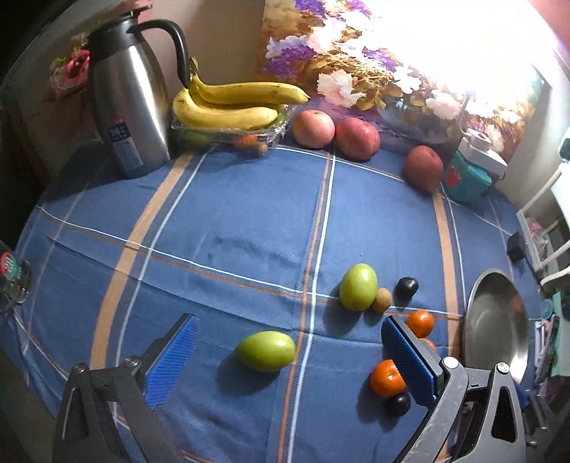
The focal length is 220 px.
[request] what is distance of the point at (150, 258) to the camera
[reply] 22.4 cm
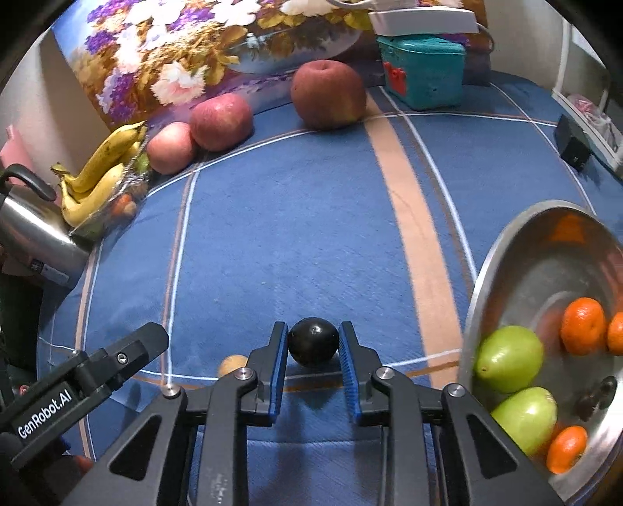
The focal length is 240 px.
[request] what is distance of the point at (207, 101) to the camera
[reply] 21.2 cm
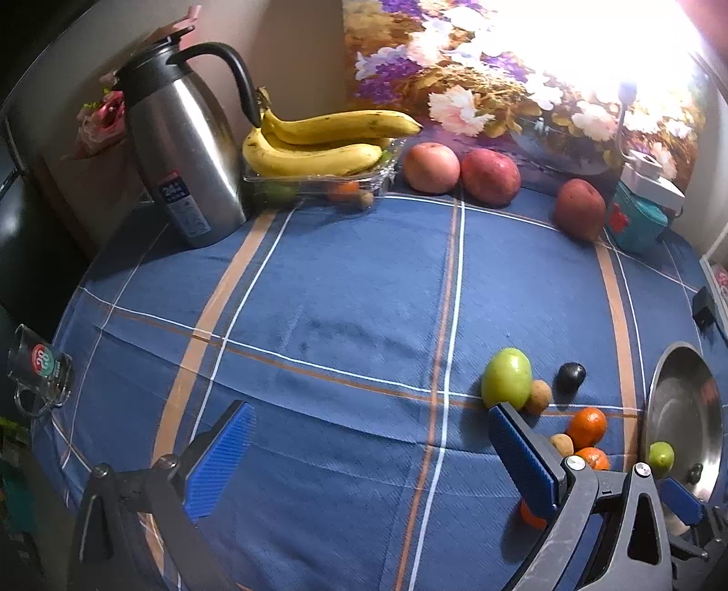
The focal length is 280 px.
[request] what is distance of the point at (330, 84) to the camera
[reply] 27.7 cm
